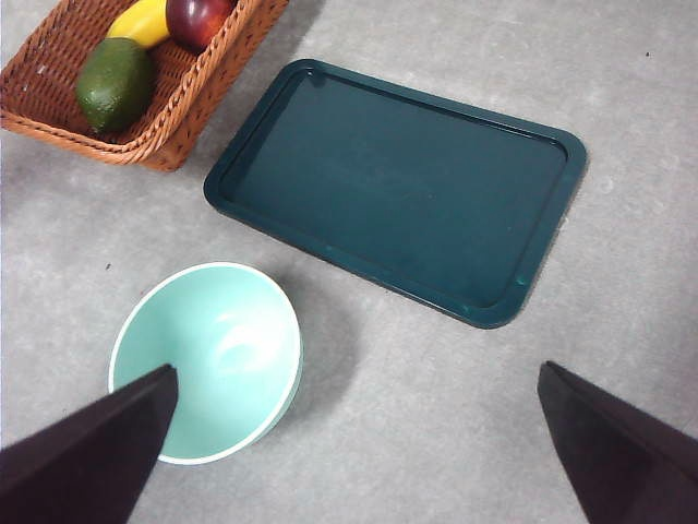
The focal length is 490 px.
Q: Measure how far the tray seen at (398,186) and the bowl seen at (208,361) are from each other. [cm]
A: 18.9
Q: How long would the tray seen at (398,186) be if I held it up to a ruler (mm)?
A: 268
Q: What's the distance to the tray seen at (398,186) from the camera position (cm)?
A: 37.5
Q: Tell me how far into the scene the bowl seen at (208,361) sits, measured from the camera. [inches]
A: 13.6
